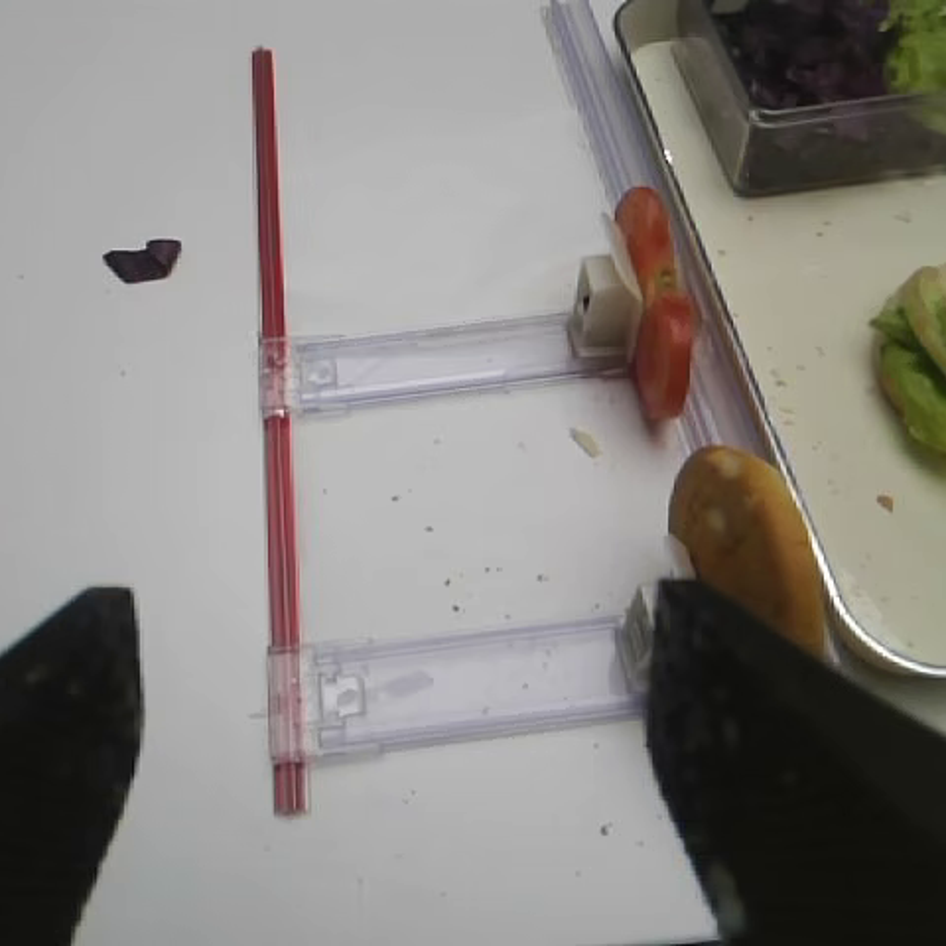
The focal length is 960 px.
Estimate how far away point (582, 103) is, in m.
0.495
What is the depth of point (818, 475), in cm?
36.5
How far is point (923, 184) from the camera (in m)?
0.444
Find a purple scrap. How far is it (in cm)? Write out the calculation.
Pixel: (144, 259)
Edges: (110, 271), (179, 254)
Apparent size = √((179 − 110)² + (271 − 254)²) = 71 px
True size ≈ 3.3 cm
Depth = focal length × true size ÷ apparent size = 960 × 3.3 ÷ 71 = 44.6 cm
